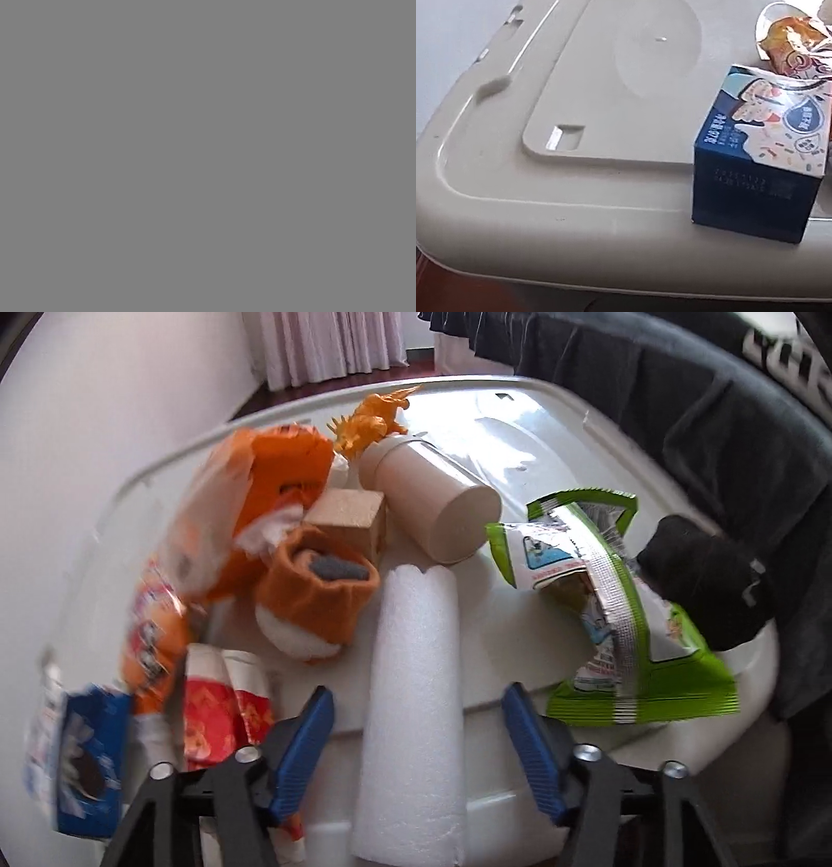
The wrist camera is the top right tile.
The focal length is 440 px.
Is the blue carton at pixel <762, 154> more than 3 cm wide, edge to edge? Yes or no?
Yes.
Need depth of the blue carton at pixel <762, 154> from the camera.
It's about 16.7 cm away.
